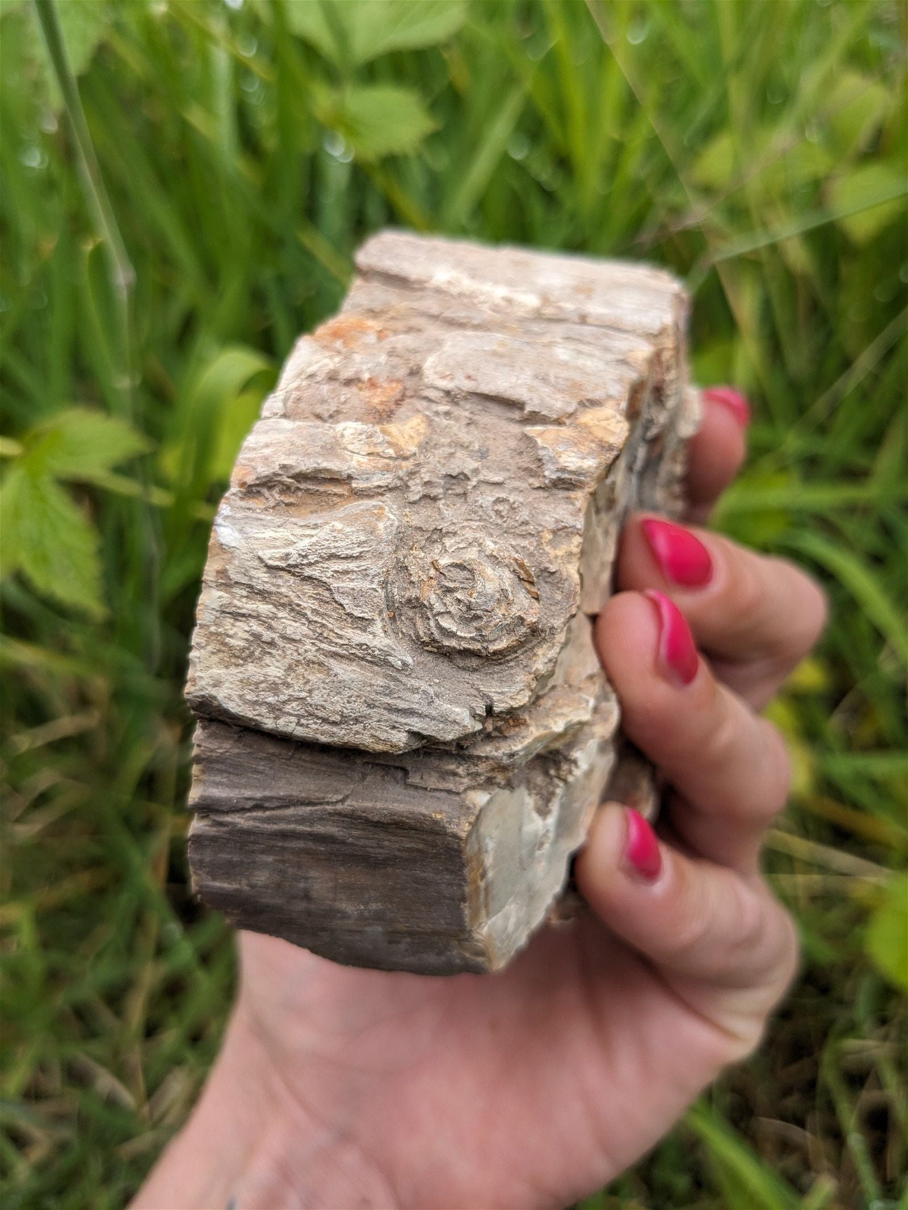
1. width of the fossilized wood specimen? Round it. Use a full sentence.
The breadth of the fossilized wood specimen is about 5 cm.
